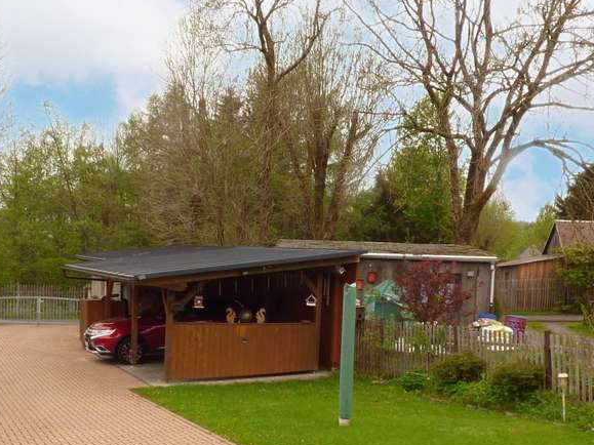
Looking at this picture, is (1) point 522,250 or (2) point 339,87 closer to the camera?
(2) point 339,87

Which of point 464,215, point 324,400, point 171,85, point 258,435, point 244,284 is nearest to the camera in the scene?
point 258,435

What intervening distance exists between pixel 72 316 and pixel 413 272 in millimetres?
19920

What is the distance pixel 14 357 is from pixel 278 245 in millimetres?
8685

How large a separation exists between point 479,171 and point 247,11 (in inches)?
419

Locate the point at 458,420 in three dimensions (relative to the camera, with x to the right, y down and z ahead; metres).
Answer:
(2.52, 3.09, 13.85)

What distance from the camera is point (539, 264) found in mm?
42865

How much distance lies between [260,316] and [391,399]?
174 inches

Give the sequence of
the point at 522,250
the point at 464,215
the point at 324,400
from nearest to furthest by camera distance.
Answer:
the point at 324,400, the point at 464,215, the point at 522,250

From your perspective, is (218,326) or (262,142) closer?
(218,326)

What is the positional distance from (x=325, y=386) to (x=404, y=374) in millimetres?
1724

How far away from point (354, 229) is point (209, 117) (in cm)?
1136

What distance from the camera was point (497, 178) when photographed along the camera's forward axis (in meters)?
32.6

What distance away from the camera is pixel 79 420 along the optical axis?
13827 mm

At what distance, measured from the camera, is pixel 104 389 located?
1750 cm

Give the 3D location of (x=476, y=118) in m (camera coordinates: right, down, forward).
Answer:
(6.22, -3.53, 32.28)

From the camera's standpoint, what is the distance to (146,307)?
24446mm

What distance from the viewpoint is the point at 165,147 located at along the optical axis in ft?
129

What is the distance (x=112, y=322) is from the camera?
22622mm

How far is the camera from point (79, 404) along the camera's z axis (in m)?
15.5

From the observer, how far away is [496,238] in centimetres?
6344

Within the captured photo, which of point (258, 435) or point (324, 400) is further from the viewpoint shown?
point (324, 400)

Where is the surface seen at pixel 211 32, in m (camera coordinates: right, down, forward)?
(-3.29, -7.20, 36.03)
